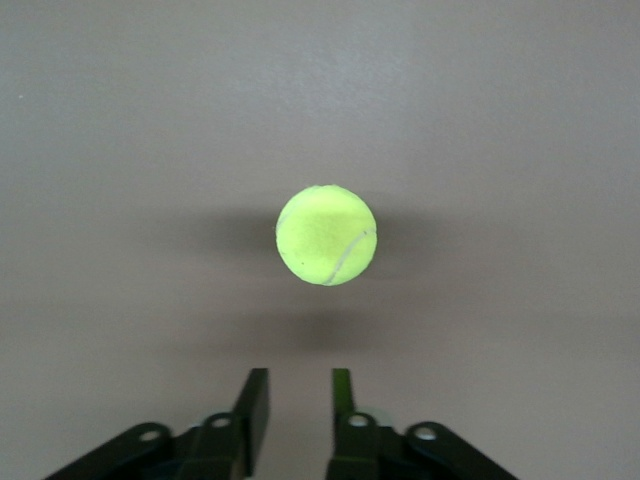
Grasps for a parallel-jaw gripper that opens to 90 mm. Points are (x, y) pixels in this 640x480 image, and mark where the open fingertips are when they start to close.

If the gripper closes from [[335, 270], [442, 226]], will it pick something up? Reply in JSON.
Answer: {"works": false, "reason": "finger_hits_object"}

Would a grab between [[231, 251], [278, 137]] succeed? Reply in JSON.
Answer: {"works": false, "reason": "misses"}

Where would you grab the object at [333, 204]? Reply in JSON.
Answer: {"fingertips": [[263, 232], [389, 232]]}

